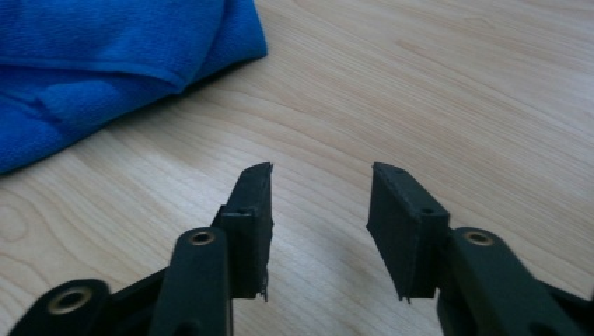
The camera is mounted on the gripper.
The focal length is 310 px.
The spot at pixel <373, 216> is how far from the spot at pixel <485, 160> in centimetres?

about 9.3 centimetres

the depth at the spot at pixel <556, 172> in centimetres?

about 15.1 centimetres

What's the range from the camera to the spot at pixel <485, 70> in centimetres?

about 19.3 centimetres

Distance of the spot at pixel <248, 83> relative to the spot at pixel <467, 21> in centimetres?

about 16.9 centimetres

